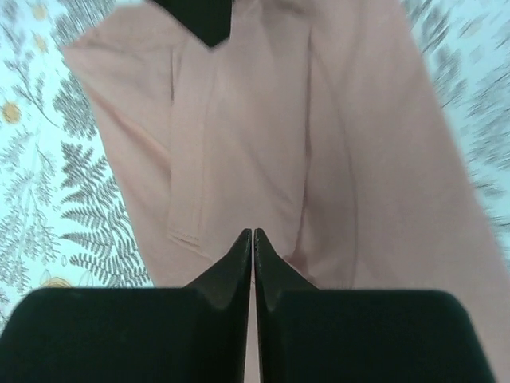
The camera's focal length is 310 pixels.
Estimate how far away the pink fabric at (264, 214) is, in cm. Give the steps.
True span ~ 23.5 cm
Edge pixels: (145, 262), (451, 139)
Apparent span = sqrt((451 - 145)**2 + (262 - 139)**2) = 330 px
Depth = focal length * true span / apparent span = 310 * 23.5 / 330 = 22.1 cm
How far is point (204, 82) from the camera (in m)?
0.235
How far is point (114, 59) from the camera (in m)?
0.250
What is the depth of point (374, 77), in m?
0.206
